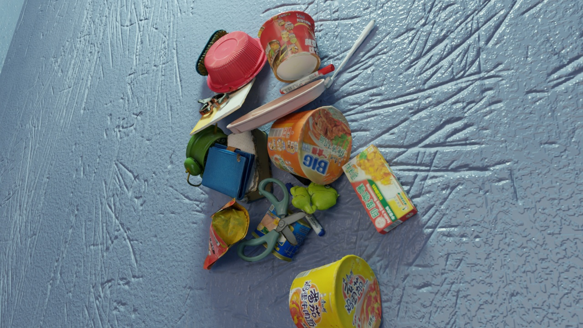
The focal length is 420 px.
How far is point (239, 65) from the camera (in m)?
1.051
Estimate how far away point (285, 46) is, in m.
0.897
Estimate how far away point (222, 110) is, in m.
1.015
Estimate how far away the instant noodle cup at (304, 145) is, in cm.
83.5
